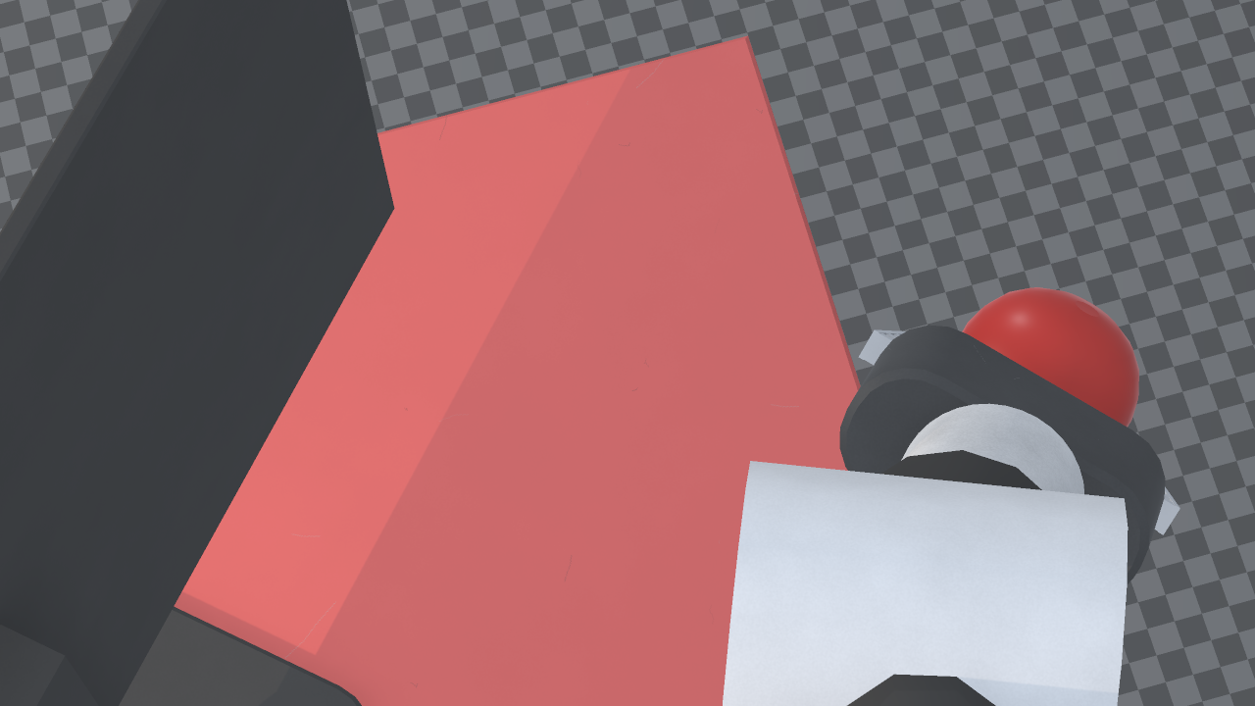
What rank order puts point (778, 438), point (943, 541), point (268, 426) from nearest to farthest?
point (943, 541)
point (268, 426)
point (778, 438)

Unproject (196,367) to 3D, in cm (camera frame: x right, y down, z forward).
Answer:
(-15.7, 0.5, 125.1)

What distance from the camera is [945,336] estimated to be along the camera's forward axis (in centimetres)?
119.2

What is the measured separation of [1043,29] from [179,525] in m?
1.22

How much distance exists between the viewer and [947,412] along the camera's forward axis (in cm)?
115.2

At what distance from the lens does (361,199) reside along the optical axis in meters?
1.36

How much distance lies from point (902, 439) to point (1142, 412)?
3.834ft

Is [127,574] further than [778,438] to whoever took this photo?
No

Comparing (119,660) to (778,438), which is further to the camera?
(778,438)

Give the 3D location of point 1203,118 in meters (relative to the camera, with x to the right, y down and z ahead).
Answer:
(0.398, -0.162, 2.377)

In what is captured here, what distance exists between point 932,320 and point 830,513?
1.34 meters

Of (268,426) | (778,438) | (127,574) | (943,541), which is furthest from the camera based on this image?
(778,438)

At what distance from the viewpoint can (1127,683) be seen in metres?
2.24

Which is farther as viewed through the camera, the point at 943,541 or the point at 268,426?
the point at 268,426

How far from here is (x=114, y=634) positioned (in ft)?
4.25

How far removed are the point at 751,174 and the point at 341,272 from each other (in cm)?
22.3

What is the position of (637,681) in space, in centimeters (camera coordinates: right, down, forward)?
(0.4, 13.7, 143.8)

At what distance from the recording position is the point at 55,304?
1.08 m

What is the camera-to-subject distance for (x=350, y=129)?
1.31 m

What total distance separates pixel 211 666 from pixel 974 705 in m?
0.54

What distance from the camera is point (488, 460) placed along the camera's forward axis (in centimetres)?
147.3

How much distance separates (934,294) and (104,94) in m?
1.34

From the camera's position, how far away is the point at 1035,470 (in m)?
1.11
